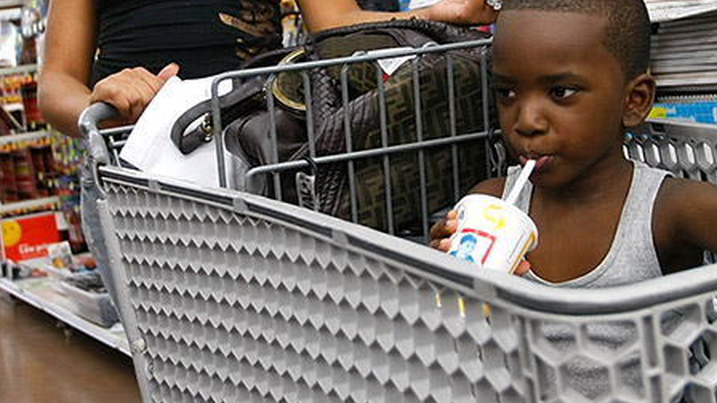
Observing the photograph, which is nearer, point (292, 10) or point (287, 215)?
point (287, 215)

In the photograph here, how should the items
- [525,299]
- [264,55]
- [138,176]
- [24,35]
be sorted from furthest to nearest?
[24,35], [264,55], [138,176], [525,299]

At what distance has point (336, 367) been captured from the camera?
2.99 feet

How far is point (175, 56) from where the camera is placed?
67.4 inches

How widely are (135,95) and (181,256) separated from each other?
354 millimetres

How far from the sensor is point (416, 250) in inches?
30.1

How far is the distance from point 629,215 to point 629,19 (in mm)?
223

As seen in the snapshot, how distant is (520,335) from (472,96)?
32.3 inches

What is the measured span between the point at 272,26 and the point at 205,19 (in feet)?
0.55

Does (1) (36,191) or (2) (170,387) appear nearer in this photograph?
(2) (170,387)

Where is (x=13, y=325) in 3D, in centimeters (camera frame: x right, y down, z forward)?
(-174, 62, 544)

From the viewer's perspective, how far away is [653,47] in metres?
1.86

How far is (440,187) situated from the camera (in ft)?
4.81

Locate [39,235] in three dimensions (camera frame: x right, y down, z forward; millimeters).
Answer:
(-1843, 198, 6186)

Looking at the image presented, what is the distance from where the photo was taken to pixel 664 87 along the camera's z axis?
6.12 feet

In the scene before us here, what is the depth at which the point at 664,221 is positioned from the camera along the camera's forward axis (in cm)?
124

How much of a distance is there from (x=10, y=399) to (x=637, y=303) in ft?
12.5

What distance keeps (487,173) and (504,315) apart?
811 mm

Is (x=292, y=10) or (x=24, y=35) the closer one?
(x=292, y=10)

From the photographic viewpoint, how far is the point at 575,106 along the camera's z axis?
1174mm

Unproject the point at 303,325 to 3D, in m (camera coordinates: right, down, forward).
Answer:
(-0.05, 0.11, 0.95)

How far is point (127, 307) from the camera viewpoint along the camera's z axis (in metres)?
1.28

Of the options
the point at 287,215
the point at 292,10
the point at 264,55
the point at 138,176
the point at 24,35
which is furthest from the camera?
the point at 24,35
